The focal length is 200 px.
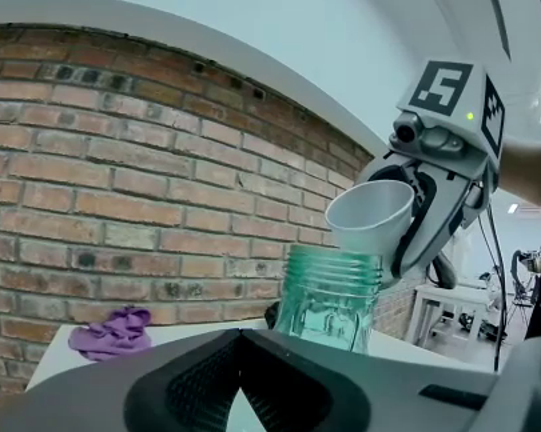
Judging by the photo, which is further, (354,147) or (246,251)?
(354,147)

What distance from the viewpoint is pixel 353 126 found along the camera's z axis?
70.1cm

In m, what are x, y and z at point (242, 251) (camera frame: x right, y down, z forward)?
(-0.074, 0.095, 0.531)

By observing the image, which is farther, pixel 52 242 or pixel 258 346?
pixel 52 242

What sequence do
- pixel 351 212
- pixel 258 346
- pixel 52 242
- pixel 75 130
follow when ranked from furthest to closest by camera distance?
pixel 75 130
pixel 52 242
pixel 351 212
pixel 258 346

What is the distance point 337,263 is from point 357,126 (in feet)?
2.417

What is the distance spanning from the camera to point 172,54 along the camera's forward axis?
0.431m

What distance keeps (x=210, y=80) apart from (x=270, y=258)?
53.6 cm

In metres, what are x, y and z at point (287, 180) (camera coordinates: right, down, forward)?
(0.055, -0.112, 0.641)

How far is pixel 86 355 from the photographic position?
0.669 feet

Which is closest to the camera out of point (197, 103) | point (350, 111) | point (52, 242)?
point (52, 242)

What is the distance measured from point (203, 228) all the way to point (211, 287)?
0.495 ft

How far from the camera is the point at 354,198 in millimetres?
193

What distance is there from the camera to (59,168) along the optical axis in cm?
28.0

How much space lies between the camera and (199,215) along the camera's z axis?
464 millimetres

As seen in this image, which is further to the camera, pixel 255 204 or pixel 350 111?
pixel 350 111

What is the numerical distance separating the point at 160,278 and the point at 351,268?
0.425m

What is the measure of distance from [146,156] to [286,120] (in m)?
0.456

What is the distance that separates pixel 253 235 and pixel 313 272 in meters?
0.446

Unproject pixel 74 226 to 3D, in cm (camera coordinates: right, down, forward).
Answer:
(-39.2, 1.2, 29.5)

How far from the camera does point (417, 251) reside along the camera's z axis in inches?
5.59

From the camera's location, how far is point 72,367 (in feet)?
0.555

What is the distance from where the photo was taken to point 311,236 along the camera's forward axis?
2.296 ft
